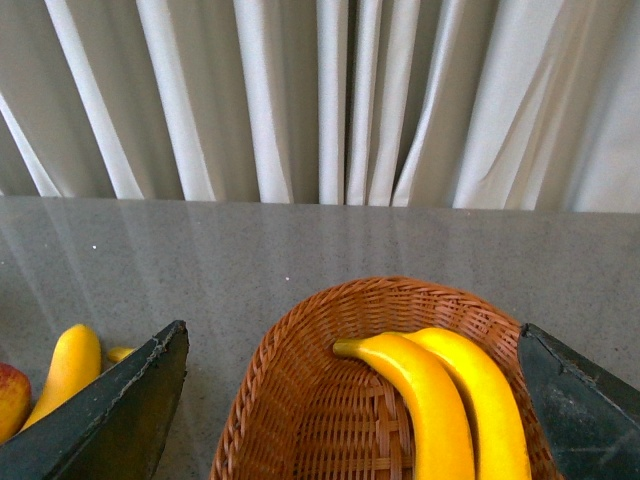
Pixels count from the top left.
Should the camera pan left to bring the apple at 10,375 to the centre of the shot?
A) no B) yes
B
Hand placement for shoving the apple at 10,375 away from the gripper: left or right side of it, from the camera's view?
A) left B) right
B
